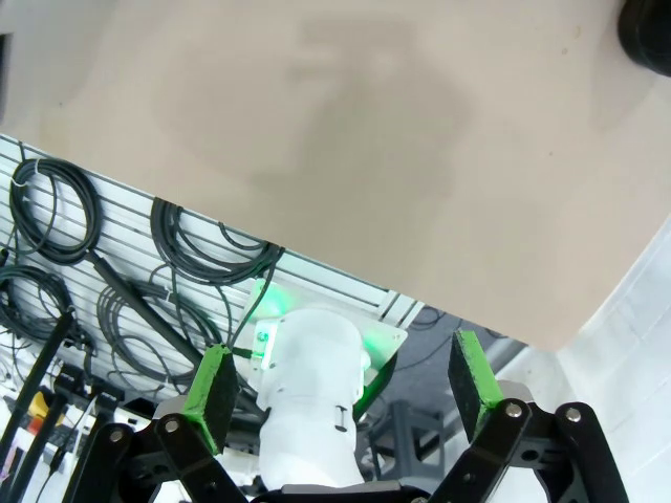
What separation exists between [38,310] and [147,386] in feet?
0.88

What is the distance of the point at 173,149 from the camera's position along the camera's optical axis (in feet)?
0.94

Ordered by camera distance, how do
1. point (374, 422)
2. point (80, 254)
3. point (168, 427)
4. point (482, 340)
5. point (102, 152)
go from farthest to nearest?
point (374, 422) → point (482, 340) → point (80, 254) → point (102, 152) → point (168, 427)

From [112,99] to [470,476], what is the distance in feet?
1.12

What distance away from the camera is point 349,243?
33.0 centimetres

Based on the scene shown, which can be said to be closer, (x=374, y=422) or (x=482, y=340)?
(x=482, y=340)

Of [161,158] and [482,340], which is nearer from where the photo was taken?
[161,158]

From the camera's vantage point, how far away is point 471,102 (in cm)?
26.0

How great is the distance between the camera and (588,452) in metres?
0.07

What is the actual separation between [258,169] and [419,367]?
1.61 meters

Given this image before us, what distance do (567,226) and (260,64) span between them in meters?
0.30

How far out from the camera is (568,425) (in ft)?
0.27

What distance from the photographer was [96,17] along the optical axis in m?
0.22

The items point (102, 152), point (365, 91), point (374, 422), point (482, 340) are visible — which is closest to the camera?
point (365, 91)

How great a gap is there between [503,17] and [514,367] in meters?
1.63

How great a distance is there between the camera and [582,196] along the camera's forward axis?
11.66 inches

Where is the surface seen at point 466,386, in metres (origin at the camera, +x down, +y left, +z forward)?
(0.039, -0.042, 0.113)

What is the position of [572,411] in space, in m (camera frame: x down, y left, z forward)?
(0.041, -0.066, 0.086)

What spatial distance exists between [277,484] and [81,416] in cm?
50.7

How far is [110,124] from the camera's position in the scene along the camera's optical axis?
27.0cm

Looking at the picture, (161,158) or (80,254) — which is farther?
(80,254)

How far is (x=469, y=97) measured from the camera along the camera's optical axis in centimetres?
25.8

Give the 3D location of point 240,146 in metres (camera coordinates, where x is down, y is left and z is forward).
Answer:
(-0.092, 0.075, 0.285)
